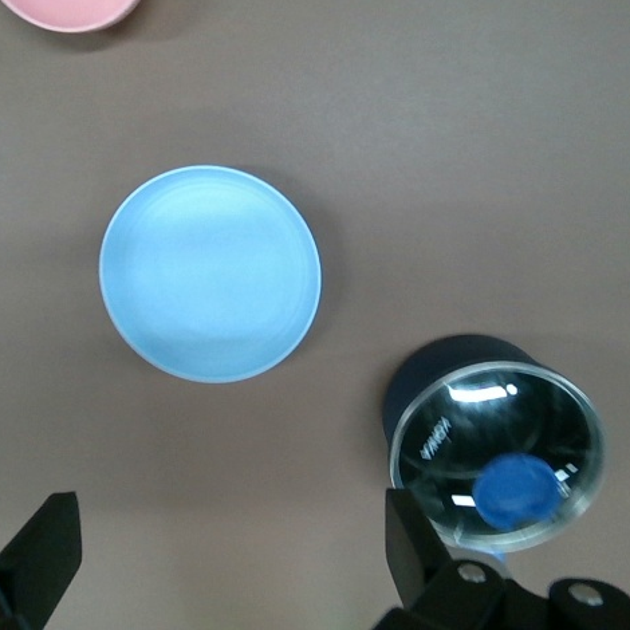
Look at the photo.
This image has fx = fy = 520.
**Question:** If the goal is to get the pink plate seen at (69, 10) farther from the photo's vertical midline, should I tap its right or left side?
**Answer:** Right

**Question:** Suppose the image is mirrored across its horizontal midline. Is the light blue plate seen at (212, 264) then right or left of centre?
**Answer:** Left

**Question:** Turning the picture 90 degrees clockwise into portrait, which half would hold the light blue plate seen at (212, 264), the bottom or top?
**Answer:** Top

